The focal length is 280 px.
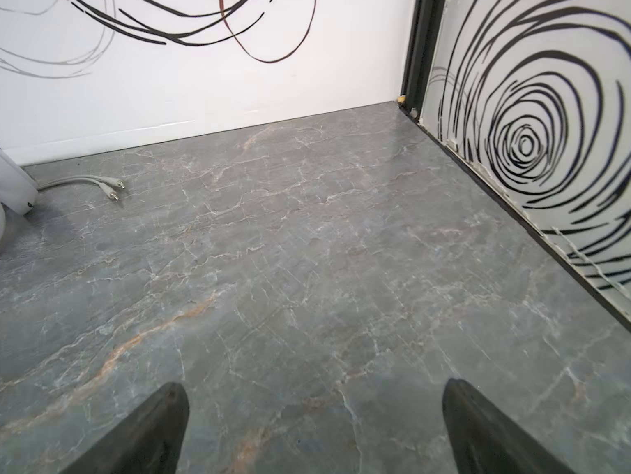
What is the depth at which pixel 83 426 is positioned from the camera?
0.537ft

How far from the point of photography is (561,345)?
18.0cm

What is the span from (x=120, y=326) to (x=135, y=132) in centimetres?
31.8

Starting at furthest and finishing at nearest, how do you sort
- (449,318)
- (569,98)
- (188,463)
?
(569,98), (449,318), (188,463)

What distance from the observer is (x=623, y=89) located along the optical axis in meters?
0.213

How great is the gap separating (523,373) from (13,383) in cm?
33.0

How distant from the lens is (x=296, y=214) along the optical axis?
0.902 ft

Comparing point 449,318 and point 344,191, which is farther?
point 344,191

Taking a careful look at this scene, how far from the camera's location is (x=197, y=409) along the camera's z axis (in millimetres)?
167

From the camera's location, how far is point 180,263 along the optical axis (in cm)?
24.2

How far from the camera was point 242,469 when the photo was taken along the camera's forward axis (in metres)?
0.147

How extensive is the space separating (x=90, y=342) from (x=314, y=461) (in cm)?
17.5

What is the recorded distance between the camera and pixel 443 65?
1.310 ft

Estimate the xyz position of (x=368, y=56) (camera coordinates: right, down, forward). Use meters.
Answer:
(0.080, -0.255, 0.417)

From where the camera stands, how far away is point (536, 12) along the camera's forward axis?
0.864ft

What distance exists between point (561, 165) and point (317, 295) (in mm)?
265

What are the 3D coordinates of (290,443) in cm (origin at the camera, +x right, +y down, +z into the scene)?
(-1.4, 10.8, 15.4)

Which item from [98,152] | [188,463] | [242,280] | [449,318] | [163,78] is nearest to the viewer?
[188,463]

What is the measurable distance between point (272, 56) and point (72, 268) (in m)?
0.340

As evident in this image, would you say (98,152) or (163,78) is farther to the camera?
(98,152)

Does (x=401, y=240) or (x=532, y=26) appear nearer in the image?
(x=401, y=240)

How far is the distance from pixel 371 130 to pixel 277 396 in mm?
322

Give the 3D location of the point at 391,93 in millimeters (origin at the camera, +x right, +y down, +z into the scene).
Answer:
(127, -224, 460)
